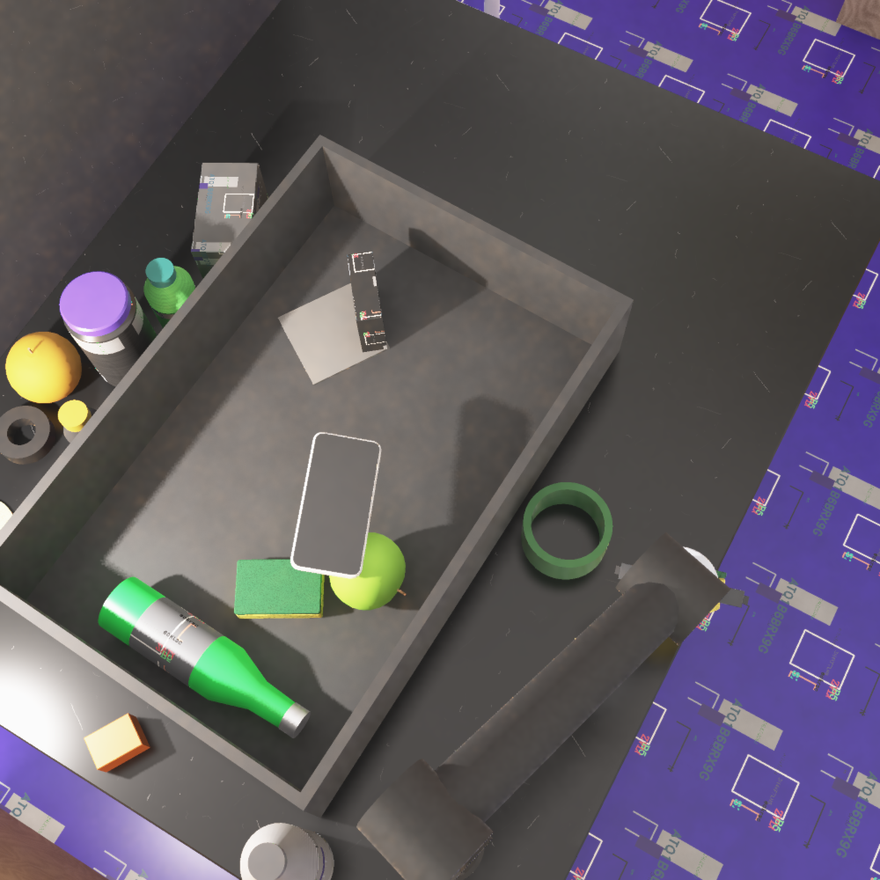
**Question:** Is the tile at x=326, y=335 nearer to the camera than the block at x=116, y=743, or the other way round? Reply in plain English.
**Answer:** The block is nearer the lens.

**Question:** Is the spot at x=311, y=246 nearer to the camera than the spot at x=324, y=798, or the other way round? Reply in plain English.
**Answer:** The spot at x=324, y=798 is nearer the lens.

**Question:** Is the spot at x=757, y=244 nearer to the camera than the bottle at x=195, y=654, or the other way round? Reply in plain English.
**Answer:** The bottle at x=195, y=654 is nearer the lens.

